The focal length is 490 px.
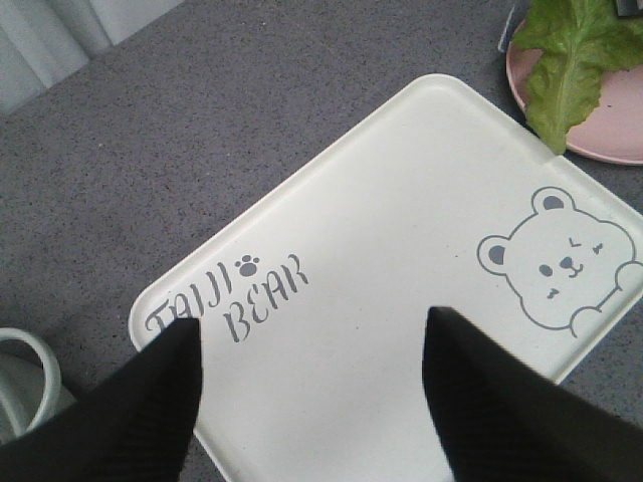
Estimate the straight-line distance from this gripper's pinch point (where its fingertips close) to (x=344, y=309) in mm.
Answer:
288

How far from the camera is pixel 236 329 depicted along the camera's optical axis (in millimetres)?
403

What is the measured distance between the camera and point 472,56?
1.654ft

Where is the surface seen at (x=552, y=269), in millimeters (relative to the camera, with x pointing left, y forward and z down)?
(-196, 403, 40)

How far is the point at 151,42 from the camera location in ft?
1.82

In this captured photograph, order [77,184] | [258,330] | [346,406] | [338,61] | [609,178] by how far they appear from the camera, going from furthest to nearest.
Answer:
1. [338,61]
2. [77,184]
3. [609,178]
4. [258,330]
5. [346,406]

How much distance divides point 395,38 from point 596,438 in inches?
20.16

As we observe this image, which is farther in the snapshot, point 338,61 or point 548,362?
point 338,61

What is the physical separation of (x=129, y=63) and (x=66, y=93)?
0.238ft

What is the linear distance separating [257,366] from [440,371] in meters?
0.30

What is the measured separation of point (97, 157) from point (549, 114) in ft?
1.37

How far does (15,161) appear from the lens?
1.642 feet

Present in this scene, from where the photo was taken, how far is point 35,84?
0.53 m

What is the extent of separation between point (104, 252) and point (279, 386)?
0.651 feet

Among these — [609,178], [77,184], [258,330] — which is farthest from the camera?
[77,184]

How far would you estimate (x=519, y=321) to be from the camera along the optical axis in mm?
388

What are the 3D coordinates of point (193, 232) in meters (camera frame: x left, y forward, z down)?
(0.104, 0.447, 0.012)

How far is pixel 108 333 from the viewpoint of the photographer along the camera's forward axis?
1.358 feet

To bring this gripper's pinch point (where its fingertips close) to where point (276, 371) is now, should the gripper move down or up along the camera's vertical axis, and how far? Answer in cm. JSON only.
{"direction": "down", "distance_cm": 8.8}

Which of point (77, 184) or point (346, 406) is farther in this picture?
point (77, 184)

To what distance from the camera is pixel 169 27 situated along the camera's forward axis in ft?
1.85

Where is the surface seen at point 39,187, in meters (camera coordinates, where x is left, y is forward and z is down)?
(0.260, 0.484, -0.031)

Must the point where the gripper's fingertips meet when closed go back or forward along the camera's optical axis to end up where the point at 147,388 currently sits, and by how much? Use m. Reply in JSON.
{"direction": "back", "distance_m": 0.037}

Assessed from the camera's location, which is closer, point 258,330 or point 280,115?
point 258,330

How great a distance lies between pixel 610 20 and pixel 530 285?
213mm

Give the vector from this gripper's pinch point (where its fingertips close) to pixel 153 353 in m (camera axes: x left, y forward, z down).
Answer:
(0.030, -0.026, -0.005)

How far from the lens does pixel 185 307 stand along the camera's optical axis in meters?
0.41
